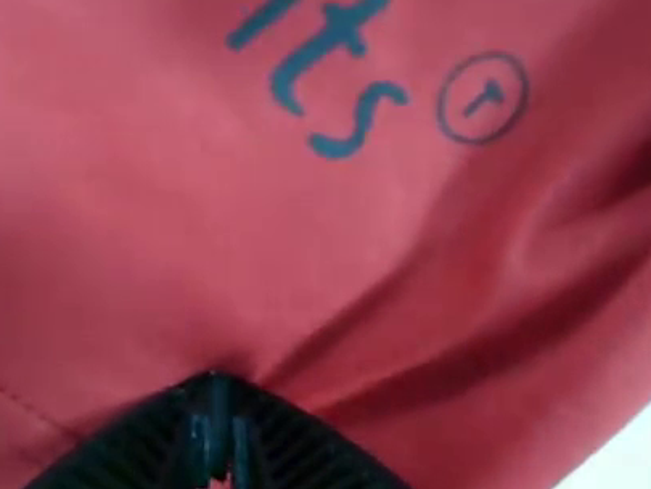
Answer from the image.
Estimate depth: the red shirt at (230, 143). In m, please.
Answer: Approx. 0.115 meters.
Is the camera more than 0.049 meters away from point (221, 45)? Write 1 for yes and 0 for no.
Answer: 1
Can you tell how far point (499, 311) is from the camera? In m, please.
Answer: Approx. 0.136 meters.
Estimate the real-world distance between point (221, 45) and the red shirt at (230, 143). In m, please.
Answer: Approx. 0.015 meters.
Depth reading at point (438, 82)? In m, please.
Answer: Approx. 0.119 meters.
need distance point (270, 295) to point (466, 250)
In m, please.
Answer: Approx. 0.036 meters.
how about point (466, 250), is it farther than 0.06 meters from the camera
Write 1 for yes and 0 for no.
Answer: 1
